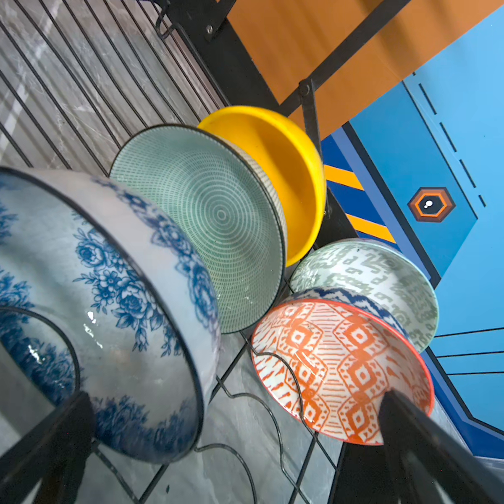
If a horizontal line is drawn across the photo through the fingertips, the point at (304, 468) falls below it.
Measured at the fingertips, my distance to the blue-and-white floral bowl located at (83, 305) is 4.1 in.
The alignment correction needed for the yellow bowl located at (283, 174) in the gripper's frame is 1.2 in right and 1.6 in up.
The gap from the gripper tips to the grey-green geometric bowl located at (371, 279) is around 8.8 in.
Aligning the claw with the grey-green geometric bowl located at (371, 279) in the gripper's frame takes 5.1 in right and 2.6 in down.
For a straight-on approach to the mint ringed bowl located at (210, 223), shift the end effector 0.8 in left and 0.4 in up.
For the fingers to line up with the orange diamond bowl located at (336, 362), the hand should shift 3.2 in right.
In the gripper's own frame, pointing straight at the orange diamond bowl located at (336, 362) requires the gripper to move down.
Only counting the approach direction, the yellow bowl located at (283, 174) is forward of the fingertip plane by 5.2 in.
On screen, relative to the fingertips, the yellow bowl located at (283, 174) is higher.
